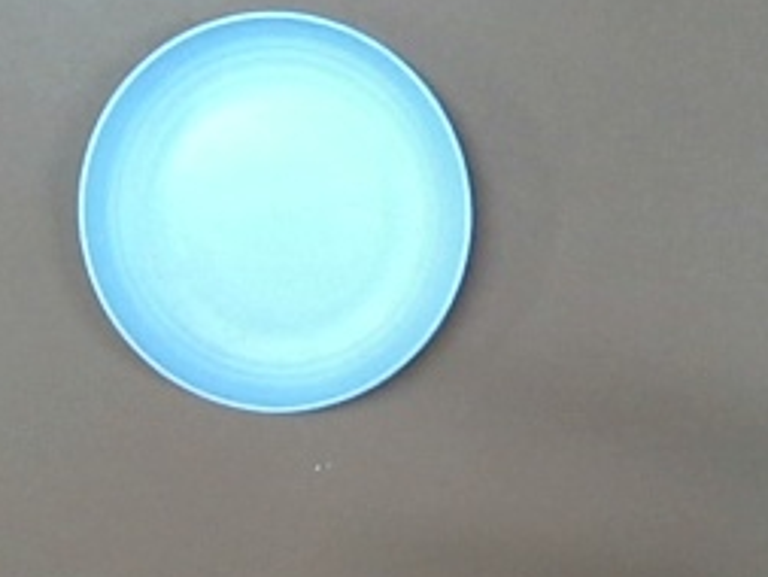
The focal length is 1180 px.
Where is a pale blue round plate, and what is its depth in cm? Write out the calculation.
Pixel: (277, 211)
Opposite edges: (276, 13), (276, 411)
Span in the image = 411 - 13 = 398 px
Real span: about 20.0 cm
Distance from the camera = focal length * real span / span in the image = 1180 * 20.0 / 398 = 59.3 cm
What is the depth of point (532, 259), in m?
0.620
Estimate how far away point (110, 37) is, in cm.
60.2
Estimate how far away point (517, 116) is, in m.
0.604
